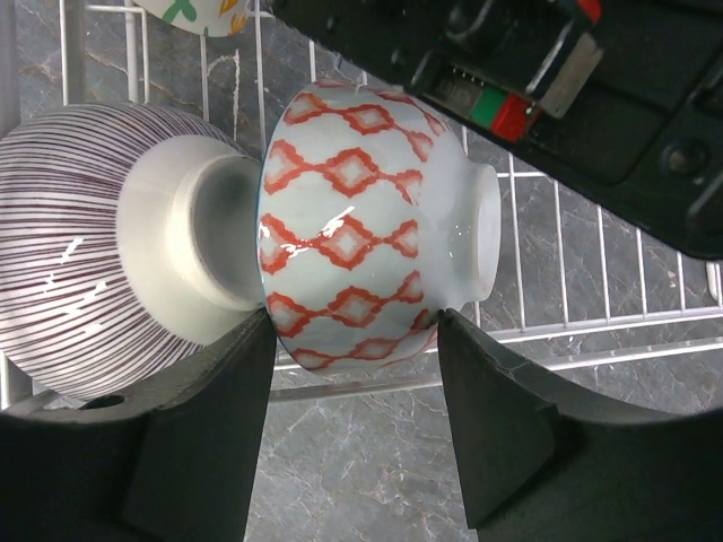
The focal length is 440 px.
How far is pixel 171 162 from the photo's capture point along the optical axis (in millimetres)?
132

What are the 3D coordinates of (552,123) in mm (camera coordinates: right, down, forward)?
(27, -21, 62)

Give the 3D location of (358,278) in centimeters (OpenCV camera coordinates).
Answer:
(-0.1, 0.2, 12.4)

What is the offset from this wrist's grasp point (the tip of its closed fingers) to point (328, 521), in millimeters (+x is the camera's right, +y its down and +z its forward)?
(-18, 129, 107)

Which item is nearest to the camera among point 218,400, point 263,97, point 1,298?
point 218,400

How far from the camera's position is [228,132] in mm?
252

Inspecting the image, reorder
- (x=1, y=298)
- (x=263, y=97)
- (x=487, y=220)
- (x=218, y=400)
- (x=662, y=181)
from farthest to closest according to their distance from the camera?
(x=263, y=97) → (x=487, y=220) → (x=1, y=298) → (x=218, y=400) → (x=662, y=181)

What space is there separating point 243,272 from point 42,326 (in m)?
0.06

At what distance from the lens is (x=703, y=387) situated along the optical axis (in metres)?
0.31

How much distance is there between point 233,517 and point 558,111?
102 mm

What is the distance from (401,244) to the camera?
0.415 feet

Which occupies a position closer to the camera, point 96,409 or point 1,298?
point 96,409

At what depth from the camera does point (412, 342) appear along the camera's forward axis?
5.67 inches

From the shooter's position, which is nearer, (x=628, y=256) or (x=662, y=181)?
(x=662, y=181)

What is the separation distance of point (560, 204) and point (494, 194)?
6.61 inches

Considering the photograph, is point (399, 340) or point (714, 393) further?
point (714, 393)

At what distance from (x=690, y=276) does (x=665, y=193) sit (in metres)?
0.33

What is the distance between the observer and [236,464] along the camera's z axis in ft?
0.33

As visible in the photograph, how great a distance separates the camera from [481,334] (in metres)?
0.12

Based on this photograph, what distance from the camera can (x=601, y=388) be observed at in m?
0.29

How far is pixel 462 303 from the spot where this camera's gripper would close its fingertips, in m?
0.04

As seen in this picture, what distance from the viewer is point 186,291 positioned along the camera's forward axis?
12.6 centimetres

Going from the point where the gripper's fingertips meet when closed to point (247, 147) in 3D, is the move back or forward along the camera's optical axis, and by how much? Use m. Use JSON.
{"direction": "forward", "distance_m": 0.105}

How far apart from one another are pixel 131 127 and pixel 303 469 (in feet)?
0.67

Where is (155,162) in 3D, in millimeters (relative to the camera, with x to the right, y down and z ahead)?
(-61, -33, 129)

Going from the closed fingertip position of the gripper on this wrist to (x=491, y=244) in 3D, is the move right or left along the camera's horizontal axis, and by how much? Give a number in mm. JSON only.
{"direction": "right", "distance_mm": 47}

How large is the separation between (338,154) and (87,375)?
97mm
